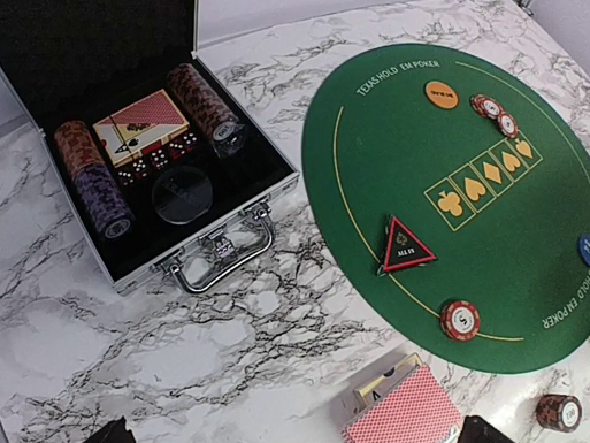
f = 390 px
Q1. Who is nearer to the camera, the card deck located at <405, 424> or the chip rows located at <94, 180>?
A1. the card deck

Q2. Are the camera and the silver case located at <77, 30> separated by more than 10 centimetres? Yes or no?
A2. yes

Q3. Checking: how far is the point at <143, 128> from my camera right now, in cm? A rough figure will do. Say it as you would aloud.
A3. thirty-eight centimetres

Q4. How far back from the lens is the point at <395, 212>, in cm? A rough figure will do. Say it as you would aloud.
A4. forty-one centimetres

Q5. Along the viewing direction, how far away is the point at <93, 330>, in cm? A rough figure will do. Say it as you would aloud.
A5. thirty-two centimetres

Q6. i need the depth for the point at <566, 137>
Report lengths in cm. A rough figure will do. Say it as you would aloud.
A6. fifty-two centimetres

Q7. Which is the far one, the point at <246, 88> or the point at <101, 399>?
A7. the point at <246, 88>

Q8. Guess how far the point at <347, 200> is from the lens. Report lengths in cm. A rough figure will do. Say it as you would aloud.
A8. forty centimetres

